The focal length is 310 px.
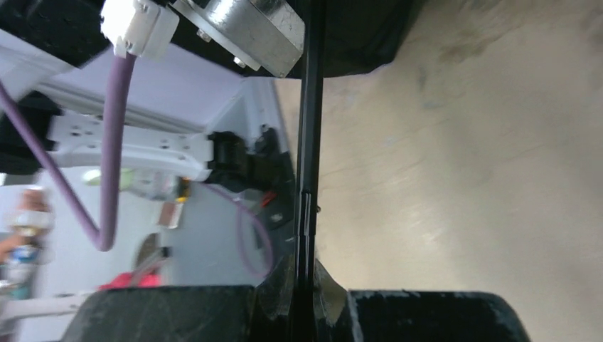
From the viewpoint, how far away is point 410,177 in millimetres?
401

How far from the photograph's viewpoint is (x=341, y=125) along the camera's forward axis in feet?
1.649

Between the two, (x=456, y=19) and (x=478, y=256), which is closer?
(x=478, y=256)

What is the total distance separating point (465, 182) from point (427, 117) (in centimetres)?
9.9

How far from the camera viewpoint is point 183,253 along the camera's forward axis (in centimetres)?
80.8

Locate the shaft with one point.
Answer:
(310, 142)

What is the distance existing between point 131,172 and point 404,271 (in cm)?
74.3

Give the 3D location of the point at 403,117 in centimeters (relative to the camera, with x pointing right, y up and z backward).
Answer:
(13.3, 7.9, -42.4)

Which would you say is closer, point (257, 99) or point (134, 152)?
point (134, 152)

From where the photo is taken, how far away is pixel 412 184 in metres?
0.397

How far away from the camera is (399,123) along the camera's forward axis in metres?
0.427

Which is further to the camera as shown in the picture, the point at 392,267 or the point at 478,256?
the point at 392,267

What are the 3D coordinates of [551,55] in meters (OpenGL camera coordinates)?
(0.252, 0.124, -0.314)

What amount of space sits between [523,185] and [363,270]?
219 millimetres

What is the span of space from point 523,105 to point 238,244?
0.528 metres

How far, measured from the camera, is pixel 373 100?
0.466m

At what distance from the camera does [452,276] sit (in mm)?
342

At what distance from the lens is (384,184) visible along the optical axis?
0.427 metres
